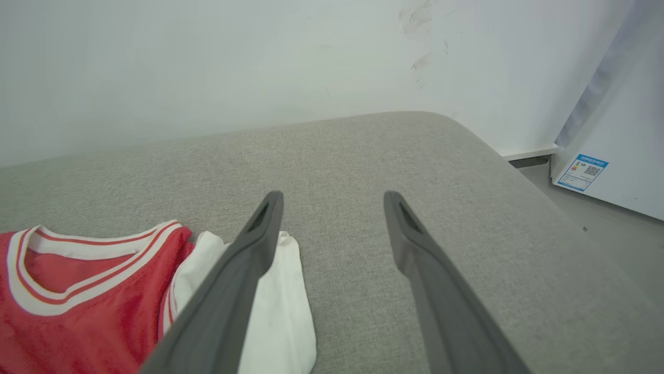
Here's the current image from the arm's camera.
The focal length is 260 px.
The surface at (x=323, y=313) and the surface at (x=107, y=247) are 200 millimetres apart.
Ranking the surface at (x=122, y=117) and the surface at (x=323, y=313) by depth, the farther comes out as the surface at (x=122, y=117).
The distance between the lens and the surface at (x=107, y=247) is 217 millimetres.
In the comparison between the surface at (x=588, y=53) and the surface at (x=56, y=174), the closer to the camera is the surface at (x=56, y=174).
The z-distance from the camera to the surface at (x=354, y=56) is 499 millimetres.
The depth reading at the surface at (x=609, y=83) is 577 millimetres.
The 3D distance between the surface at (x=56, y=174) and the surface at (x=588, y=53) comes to 1065 millimetres.
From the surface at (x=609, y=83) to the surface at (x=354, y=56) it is 639 millimetres.
